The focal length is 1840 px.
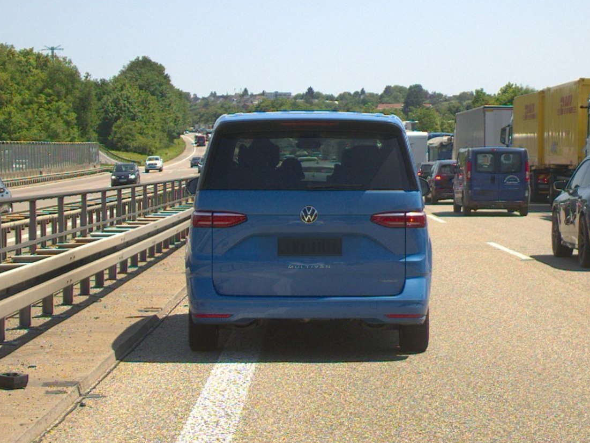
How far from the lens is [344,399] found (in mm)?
11648

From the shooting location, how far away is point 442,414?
11.0 m

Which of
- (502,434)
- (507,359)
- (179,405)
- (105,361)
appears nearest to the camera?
(502,434)

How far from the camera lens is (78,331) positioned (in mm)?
15266

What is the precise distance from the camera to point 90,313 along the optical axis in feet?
56.5

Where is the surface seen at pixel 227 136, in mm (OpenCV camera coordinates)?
(-501, -625, 13599)

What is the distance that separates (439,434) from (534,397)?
1729mm

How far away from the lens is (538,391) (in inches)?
478

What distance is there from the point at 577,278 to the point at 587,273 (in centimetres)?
124

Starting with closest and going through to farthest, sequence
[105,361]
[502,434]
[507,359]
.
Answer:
[502,434]
[105,361]
[507,359]

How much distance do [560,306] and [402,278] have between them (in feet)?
20.4

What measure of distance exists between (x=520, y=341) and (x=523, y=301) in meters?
4.78

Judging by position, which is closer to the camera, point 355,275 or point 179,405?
point 179,405

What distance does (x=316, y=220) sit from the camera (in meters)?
13.3

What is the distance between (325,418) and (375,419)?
301 millimetres

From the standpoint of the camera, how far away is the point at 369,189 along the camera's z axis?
43.8 ft

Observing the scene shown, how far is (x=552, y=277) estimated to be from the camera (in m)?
24.3

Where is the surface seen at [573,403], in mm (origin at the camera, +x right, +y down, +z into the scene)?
(1734, 1126, 11432)

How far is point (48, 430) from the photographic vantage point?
9834 mm

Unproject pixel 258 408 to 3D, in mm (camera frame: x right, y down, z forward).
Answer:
(-223, 1134, 11227)

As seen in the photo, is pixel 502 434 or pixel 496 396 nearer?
pixel 502 434

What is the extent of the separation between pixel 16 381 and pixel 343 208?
3.19 meters

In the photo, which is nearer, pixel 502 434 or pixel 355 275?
pixel 502 434
